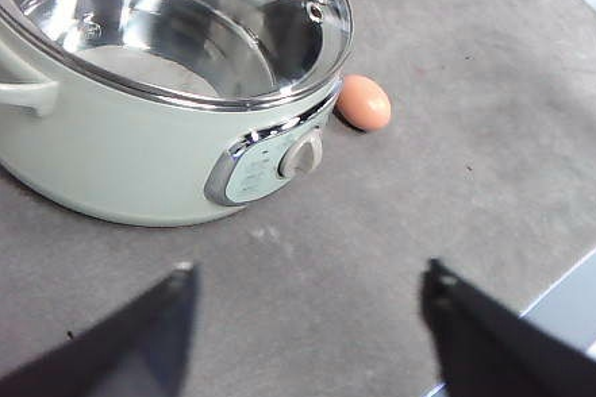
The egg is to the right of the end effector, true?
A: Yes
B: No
A
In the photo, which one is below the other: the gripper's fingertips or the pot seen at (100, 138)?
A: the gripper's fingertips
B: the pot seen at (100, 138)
A
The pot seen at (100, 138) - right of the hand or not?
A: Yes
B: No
B
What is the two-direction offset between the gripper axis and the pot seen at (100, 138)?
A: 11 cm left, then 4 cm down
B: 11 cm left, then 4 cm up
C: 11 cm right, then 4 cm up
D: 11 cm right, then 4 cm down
A
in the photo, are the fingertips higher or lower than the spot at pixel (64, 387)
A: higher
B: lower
A
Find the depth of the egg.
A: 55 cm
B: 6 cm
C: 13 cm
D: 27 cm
A
